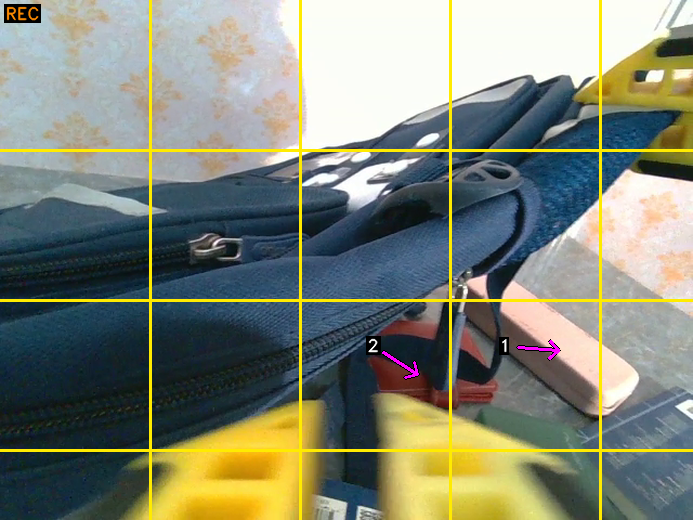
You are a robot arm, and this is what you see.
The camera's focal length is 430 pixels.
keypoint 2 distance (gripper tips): 9.2 in
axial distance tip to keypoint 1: 8.7 in
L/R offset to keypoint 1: right 7.0 in
